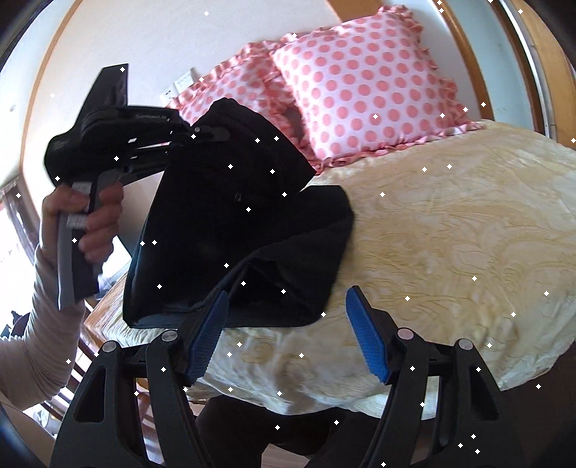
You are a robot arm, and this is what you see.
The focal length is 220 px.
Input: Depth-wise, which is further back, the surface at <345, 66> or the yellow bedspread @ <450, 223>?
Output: the surface at <345, 66>
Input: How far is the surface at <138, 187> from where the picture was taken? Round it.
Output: 85 cm
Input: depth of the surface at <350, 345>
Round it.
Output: 12 cm
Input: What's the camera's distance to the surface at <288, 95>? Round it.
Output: 52 cm
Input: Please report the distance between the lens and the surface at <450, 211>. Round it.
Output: 18 cm
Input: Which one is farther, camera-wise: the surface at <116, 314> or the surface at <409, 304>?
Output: the surface at <116, 314>
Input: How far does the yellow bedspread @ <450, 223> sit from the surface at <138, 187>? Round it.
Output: 111 cm
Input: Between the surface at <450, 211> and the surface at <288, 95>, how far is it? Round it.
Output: 52 cm
